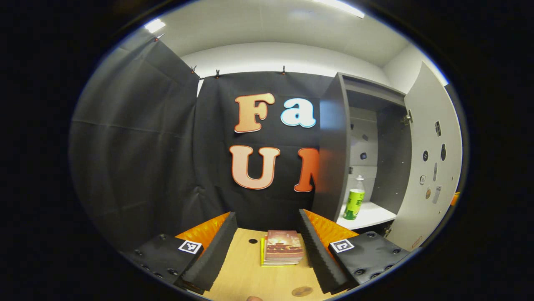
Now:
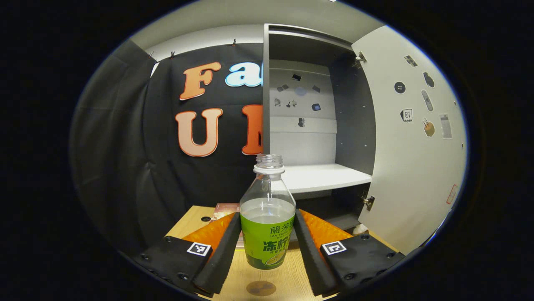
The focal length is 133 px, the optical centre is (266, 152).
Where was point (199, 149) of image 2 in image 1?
[254, 182]
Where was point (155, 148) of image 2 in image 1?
[204, 175]
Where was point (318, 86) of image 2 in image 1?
[366, 134]
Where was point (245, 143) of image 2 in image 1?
[297, 182]
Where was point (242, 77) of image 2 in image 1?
[296, 115]
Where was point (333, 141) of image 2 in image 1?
[372, 184]
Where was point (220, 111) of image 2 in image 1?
[277, 151]
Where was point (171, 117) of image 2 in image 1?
[223, 146]
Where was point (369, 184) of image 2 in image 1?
[392, 221]
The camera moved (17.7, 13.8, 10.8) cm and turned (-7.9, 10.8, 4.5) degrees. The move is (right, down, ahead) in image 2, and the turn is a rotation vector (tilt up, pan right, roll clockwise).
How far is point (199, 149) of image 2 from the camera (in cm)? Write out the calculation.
Same point in image 1: (254, 182)
Lens distortion: too large to triangulate
Depth ≈ 73.7 cm
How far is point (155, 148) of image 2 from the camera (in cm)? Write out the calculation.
Same point in image 1: (204, 175)
Lens distortion: too large to triangulate
Depth ≈ 67.2 cm
